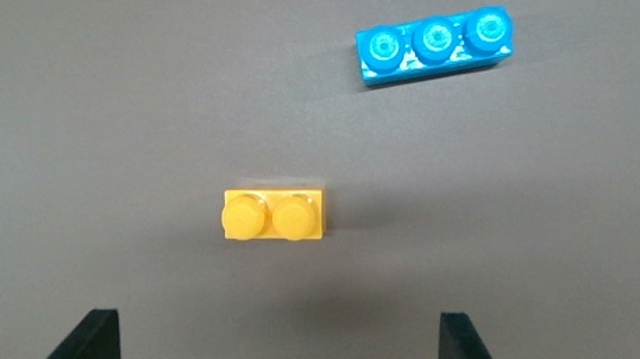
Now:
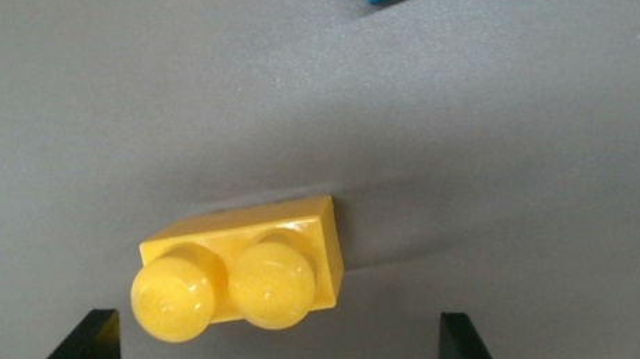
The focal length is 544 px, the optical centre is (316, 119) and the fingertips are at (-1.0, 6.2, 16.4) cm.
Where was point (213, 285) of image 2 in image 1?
[264, 215]
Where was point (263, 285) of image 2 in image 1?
[291, 218]
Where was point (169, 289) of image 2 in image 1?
[244, 212]
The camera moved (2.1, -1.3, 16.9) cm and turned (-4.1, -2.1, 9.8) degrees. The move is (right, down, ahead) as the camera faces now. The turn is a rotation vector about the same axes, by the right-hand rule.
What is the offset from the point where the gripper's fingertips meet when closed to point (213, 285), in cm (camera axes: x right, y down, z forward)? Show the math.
Same point in image 1: (264, 215)
Lens distortion: small
With the camera's turn undone = (264, 215) rotated by (4.1, 2.1, -9.8) degrees = (298, 181)
Disparity in y = 181 - 285 = -104 px
Pixels from centre = 181 - 119 = 62 px
Depth = (focal length * move down - pixels from centre * move ahead) / disparity = (544 * (-1.3) - 62 * 16.9) / (-104) = (-707.2 - 1047.8) / (-104) = -1755 / (-104) = 16.9 cm
Right of the camera = (x - centre x) * depth / focal length = (213 - 316) * 16.9 / 544 = -3.2 cm
Down from the camera = (y - centre y) * depth / focal length = (285 - 119) * 16.9 / 544 = 5.2 cm
From the fingertips = (right, down, depth) - fingertips = (-3.2, 5.2, 16.9) - (-1.0, 6.2, 16.4) = (-2.2, -1.0, 0.5) cm
Between the fingers? maybe
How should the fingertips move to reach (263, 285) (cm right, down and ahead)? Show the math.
Same point in image 1: (291, 218)
Lens distortion: small
With the camera's turn undone = (291, 218) rotated by (4.1, 2.1, -9.8) degrees = (325, 179)
Disparity in y = 179 - 285 = -106 px
Pixels from centre = 179 - 119 = 60 px
Depth = (focal length * move down - pixels from centre * move ahead) / disparity = (544 * (-1.3) - 60 * 16.9) / (-106) = (-707.2 - 1014) / (-106) = -1721.2 / (-106) = 16.2 cm
Right of the camera = (x - centre x) * depth / focal length = (263 - 316) * 16.2 / 544 = -1.6 cm
Down from the camera = (y - centre y) * depth / focal length = (285 - 119) * 16.2 / 544 = 4.9 cm
From the fingertips = (right, down, depth) - fingertips = (-1.6, 4.9, 16.2) - (-1.0, 6.2, 16.4) = (-0.6, -1.3, -0.2) cm
Between the fingers? maybe
